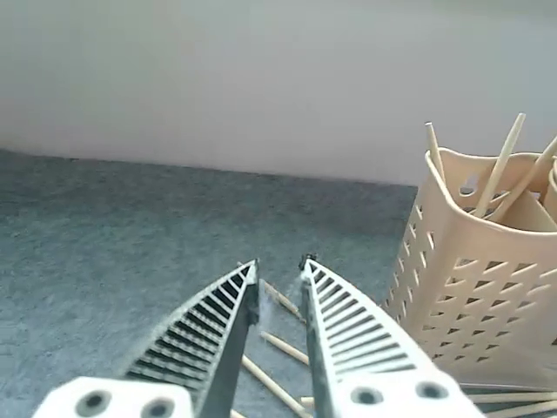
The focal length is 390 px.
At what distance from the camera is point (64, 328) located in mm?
314

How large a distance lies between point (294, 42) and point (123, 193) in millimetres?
256

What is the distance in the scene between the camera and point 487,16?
37.5 cm

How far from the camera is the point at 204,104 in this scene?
45.9 cm

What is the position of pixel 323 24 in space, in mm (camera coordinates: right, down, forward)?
(45, -183, 393)

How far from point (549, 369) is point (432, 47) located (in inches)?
11.92

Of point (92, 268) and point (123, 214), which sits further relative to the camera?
point (123, 214)

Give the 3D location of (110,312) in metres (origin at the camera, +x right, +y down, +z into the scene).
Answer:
(-0.140, 0.086, 0.329)

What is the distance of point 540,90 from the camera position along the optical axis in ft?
1.36

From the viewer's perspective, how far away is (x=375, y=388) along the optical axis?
2.92 inches

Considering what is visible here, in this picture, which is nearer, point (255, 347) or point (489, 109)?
point (255, 347)

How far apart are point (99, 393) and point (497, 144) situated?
491mm

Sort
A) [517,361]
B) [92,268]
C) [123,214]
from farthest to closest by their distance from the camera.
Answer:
[123,214] > [92,268] > [517,361]

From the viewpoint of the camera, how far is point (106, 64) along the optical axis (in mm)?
445

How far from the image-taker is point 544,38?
1.255ft

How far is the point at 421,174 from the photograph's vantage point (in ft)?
1.61

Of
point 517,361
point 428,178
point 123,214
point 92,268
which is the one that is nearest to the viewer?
point 428,178

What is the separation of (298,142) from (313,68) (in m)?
0.09

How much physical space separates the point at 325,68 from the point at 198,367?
38.7 centimetres

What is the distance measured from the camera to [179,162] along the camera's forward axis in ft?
1.69

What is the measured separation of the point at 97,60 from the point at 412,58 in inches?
13.49

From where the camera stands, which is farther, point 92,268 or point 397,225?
point 397,225

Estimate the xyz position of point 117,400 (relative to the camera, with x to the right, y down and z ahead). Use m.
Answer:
(-0.029, 0.034, 0.071)
